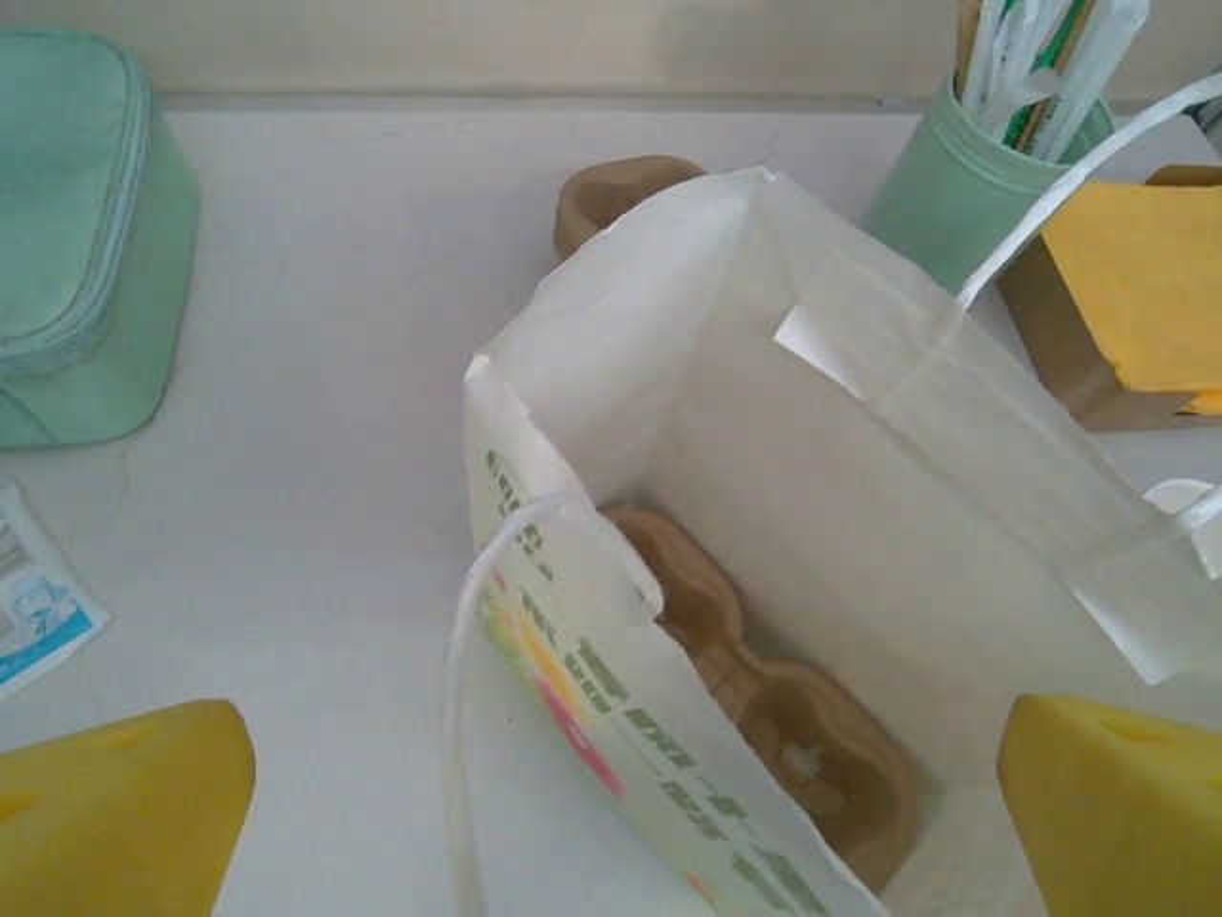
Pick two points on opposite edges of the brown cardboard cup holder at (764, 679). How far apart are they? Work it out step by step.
Actual span: about 20.4 cm
Edge pixels: (631, 506), (911, 850)
Span in pixels = sqrt((911 - 631)^2 + (850 - 506)^2) = 444 px
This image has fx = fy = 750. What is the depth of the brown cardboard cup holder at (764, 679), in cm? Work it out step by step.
Depth = focal length * actual span / span in pixels = 750 * 20.4 / 444 = 34.5 cm
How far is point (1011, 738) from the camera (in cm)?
9.3
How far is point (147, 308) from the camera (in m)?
0.410
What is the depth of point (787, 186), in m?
0.217
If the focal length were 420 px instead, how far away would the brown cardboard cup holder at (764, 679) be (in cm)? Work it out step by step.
Depth = focal length * actual span / span in pixels = 420 * 20.4 / 444 = 19.3 cm
